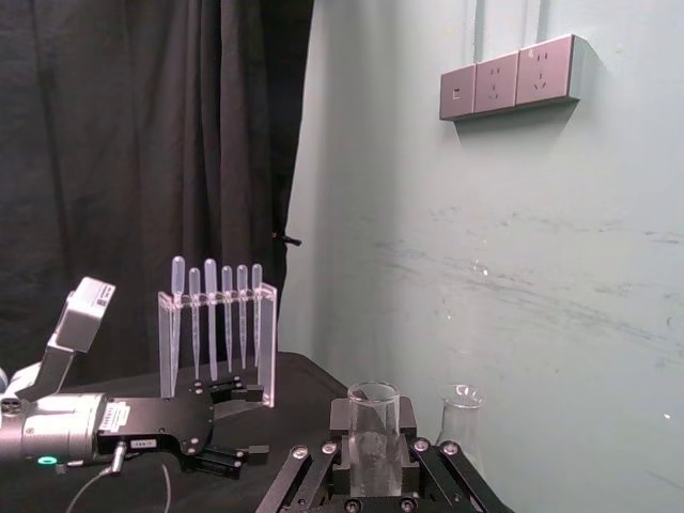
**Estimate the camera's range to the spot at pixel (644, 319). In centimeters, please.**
58 cm, roughly.

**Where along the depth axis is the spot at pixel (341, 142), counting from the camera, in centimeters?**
Its depth is about 120 cm.

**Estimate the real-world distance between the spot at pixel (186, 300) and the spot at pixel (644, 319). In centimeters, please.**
approx 63 cm

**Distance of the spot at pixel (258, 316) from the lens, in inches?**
Roughly 26 in.

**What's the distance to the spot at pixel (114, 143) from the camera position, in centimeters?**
Looks like 107 cm.

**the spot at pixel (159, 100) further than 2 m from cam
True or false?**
False

